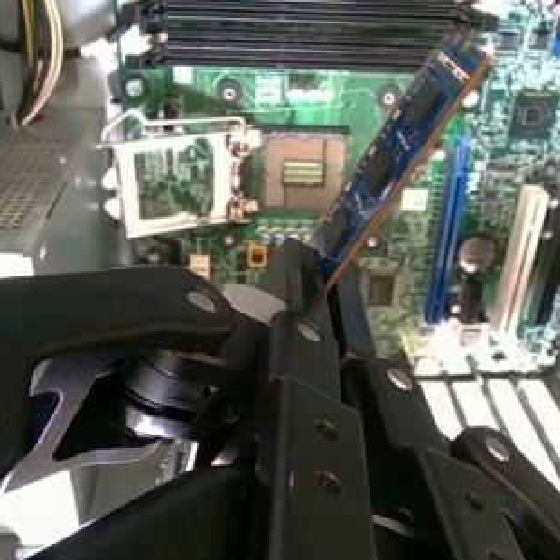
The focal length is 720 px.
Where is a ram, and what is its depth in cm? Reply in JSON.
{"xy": [401, 150], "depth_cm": 14.1}
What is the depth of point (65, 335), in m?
0.09
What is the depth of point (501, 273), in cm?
39.0
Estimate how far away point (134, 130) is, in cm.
32.1
